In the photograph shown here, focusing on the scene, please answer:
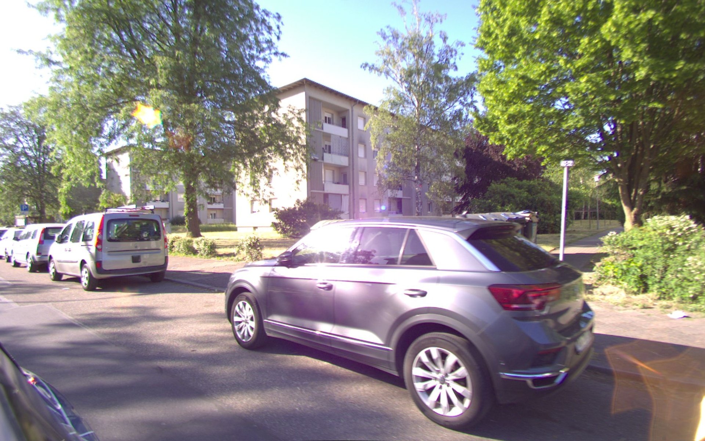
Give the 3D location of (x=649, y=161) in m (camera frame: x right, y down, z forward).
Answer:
(8.08, -1.51, 9.79)

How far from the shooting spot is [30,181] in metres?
45.2

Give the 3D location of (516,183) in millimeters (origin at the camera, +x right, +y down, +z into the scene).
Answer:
(11863, -2409, 25699)

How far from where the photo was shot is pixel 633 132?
990cm

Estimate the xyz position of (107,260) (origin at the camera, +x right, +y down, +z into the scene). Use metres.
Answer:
(-5.45, 0.91, 8.34)

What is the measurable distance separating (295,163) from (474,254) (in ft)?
81.2

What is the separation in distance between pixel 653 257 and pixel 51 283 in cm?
1334

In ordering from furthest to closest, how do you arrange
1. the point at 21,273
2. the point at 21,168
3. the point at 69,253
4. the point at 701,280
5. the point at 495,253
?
the point at 21,168 > the point at 21,273 > the point at 69,253 > the point at 701,280 > the point at 495,253

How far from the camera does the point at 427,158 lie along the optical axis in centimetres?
2614

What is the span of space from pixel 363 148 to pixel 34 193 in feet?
137

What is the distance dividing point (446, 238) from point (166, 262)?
8491 mm

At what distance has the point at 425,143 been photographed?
2773 cm

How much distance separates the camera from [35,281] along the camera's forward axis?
9.61 m

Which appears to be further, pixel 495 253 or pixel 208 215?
pixel 208 215

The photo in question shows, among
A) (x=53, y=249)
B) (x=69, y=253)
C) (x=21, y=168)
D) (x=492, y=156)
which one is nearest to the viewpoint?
(x=69, y=253)

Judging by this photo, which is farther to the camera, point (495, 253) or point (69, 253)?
point (69, 253)

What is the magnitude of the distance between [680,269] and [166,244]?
10579mm

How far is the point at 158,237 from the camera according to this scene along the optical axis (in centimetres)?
921

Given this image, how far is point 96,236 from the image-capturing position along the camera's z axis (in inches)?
326

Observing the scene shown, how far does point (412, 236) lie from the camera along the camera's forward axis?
10.1 feet

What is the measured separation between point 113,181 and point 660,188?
71631 mm

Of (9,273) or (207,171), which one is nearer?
(9,273)

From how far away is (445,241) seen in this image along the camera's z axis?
2856 mm
